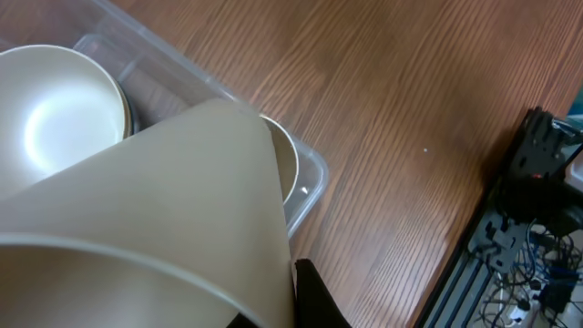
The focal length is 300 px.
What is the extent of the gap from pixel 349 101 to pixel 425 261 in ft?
0.848

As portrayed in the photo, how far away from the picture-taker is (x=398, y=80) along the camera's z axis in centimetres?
44.7

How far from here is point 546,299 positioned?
41.4 centimetres

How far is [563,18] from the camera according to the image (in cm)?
48.7

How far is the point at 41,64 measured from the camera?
0.312m

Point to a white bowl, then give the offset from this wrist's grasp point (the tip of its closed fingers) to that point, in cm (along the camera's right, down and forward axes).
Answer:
(55, 119), offset (-27.8, -8.7, 24.9)

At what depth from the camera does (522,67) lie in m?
0.471

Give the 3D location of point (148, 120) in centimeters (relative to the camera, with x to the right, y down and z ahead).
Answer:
(-19.7, -6.1, 40.4)

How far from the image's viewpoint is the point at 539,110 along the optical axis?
42.6 centimetres

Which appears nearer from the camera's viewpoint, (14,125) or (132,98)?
(14,125)

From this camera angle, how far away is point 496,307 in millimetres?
409

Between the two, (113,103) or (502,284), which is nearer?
(113,103)

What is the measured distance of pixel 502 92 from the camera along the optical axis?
463 mm

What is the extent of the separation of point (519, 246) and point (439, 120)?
206mm

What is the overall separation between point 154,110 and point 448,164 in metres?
0.433

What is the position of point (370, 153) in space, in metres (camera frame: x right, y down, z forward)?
(0.113, -0.017, 0.433)

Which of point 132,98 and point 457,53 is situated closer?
point 132,98

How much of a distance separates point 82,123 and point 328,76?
1.079ft
